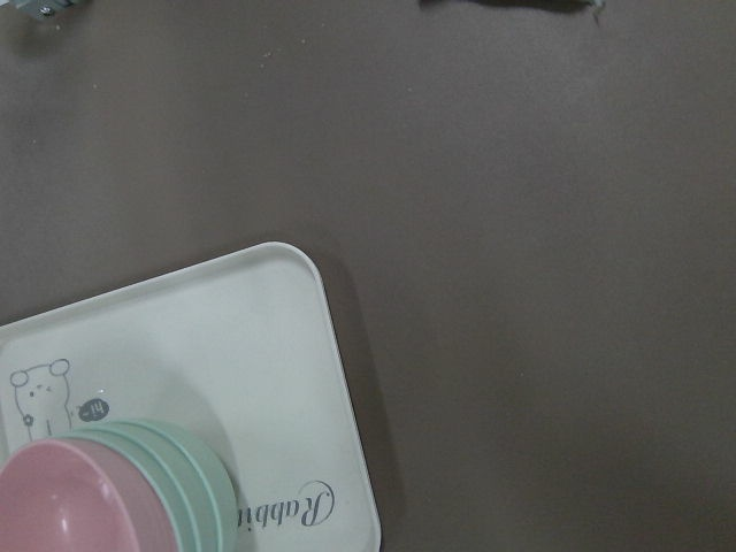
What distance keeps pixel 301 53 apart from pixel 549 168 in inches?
7.11

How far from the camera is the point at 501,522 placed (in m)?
0.31

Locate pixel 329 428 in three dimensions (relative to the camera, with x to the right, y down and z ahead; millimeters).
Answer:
(-26, 99, 343)

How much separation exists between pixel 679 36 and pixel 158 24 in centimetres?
34.7

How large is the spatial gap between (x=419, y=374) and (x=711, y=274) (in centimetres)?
17.2

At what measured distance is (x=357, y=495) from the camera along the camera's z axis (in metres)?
0.34

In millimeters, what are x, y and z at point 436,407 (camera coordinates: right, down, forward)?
(41, 82, 326)

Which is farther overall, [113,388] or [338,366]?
[113,388]

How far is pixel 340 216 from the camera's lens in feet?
1.14

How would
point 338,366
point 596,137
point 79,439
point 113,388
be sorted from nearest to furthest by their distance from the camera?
point 79,439, point 596,137, point 338,366, point 113,388

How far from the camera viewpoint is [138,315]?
387 millimetres

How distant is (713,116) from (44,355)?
0.48m

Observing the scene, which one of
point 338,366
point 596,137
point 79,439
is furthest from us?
point 338,366

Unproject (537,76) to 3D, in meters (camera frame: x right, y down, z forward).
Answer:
(0.100, -0.118, 0.317)

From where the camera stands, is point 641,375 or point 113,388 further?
point 113,388

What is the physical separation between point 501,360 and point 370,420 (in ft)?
0.30

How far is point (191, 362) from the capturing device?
37.3 centimetres

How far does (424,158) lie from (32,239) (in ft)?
1.03

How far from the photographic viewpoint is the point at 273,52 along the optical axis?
0.36 metres

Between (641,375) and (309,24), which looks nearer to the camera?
(641,375)

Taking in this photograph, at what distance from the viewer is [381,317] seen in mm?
338

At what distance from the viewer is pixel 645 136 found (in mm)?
300

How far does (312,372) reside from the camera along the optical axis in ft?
1.14
